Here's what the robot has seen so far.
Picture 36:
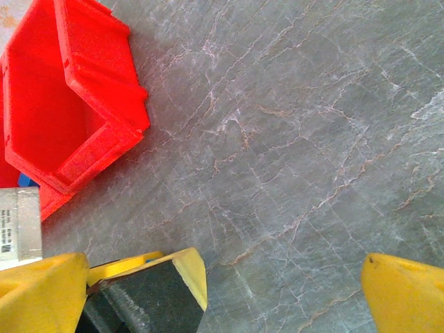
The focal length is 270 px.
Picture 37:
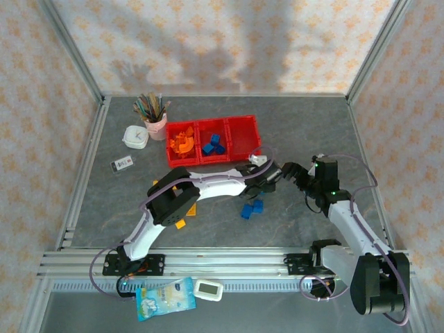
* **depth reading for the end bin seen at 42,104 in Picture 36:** 29.6 centimetres
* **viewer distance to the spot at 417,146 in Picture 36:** 13.7 centimetres
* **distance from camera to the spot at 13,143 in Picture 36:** 25.4 centimetres
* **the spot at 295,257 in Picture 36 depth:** 16.5 centimetres
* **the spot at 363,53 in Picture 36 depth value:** 15.7 centimetres
